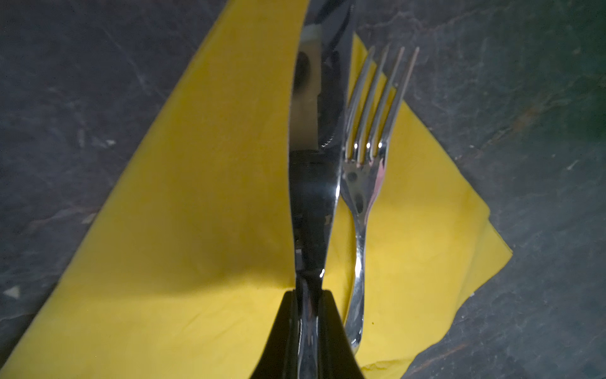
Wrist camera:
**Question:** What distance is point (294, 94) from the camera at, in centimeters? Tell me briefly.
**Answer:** The depth of point (294, 94) is 7.4 centimeters.

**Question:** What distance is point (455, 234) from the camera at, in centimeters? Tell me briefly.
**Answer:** The depth of point (455, 234) is 11.9 centimeters.

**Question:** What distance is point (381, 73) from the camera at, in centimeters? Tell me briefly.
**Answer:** The depth of point (381, 73) is 8.0 centimeters.

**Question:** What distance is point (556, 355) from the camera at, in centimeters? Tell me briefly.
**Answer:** The depth of point (556, 355) is 22.5 centimeters.

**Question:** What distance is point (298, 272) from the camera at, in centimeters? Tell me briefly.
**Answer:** The depth of point (298, 272) is 9.0 centimeters.

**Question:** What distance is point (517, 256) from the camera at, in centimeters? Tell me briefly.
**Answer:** The depth of point (517, 256) is 14.4 centimeters.

